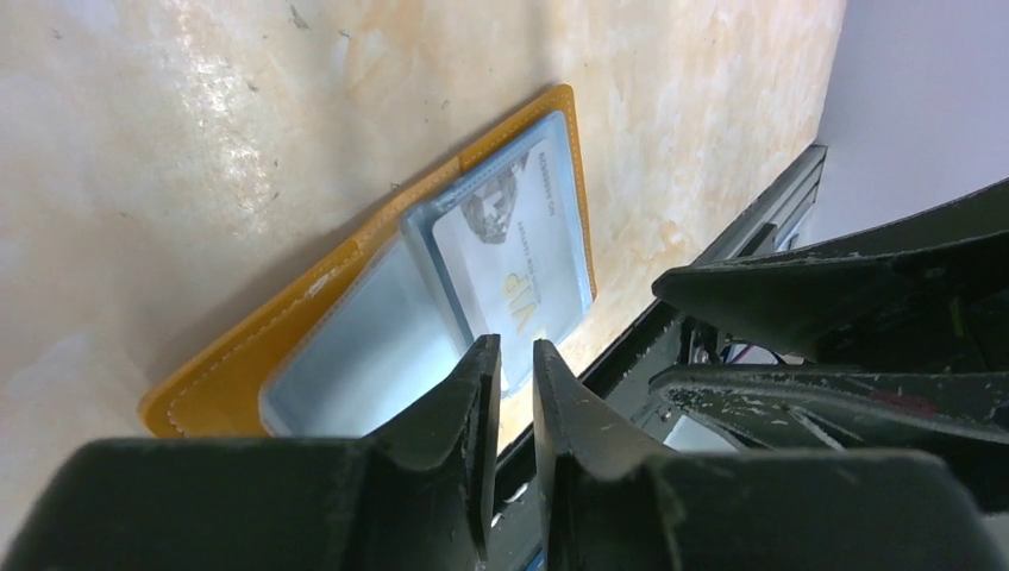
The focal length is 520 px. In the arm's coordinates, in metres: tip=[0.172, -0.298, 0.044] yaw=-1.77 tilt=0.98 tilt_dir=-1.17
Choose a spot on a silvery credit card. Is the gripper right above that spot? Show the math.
Silvery credit card: pixel (502, 234)
Spot straight below the gripper: (456, 329)
Gap right in the picture ≈ 0.021 m
Gap up in the picture ≈ 0.027 m
Picture right, in the arm's axes = (cos(yaw), sin(yaw)) = (cos(-1.77), sin(-1.77)) = (-0.198, -0.980)
Picture up, in the arm's axes = (-sin(yaw), cos(yaw)) = (0.980, -0.198)
Move = gap right × picture right + gap up × picture up = 0.021 × (-0.198, -0.980) + 0.027 × (0.980, -0.198) = (0.022, -0.026) m
New position = tip + move = (0.172, -0.298) + (0.022, -0.026) = (0.194, -0.324) m
Distance to move = √(0.022² + (-0.026)²) = 0.034 m
Lined up (within 0.02 m)? 0.034 ≥ 0.02, so no
